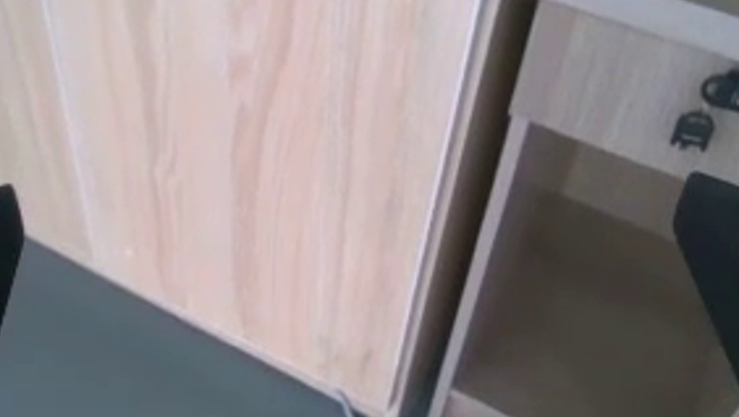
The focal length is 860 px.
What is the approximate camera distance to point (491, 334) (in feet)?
3.689

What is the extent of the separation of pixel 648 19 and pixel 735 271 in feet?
1.713

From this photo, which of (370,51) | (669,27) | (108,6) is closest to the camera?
(669,27)

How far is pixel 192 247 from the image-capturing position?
106.0cm

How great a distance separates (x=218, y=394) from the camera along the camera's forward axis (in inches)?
46.41

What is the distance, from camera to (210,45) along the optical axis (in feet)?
2.675

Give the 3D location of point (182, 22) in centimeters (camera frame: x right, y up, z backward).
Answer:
(-18.2, 17.8, -81.4)

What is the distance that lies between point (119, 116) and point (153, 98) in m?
0.077

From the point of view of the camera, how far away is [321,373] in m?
1.111

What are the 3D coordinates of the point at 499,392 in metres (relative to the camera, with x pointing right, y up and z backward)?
(0.157, -0.230, -1.074)

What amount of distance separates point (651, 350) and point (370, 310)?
397mm

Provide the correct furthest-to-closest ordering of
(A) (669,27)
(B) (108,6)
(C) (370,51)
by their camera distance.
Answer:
1. (B) (108,6)
2. (C) (370,51)
3. (A) (669,27)

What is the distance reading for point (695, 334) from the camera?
3.763 ft

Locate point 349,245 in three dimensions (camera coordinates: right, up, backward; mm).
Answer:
(-23, -41, -909)

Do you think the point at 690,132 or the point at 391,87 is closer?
the point at 690,132

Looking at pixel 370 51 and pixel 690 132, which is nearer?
pixel 690 132

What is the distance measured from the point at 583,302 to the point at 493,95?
0.500 meters

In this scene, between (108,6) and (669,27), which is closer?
(669,27)

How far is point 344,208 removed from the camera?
876 millimetres

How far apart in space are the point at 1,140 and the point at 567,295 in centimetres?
79.5

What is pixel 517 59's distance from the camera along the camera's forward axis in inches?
29.62

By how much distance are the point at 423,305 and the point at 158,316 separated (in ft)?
1.648

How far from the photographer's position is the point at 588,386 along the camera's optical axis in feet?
3.576
